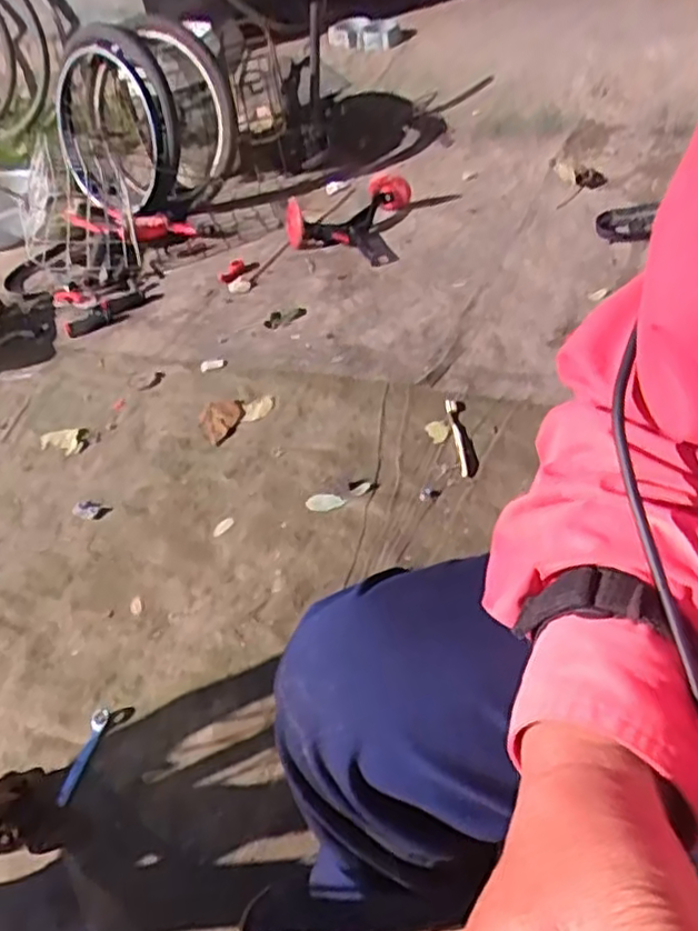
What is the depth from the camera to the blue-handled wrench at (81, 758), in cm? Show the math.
Edge pixels: (105, 708), (60, 807)
Actual size across the view ≈ 13.2 cm
Apparent size = √((105 - 60)² + (807 - 708)²) = 109 px
Focal length ≈ 740 px
Distance = focal length · actual size / apparent size = 740 · 13.2 / 109 = 89.6 cm
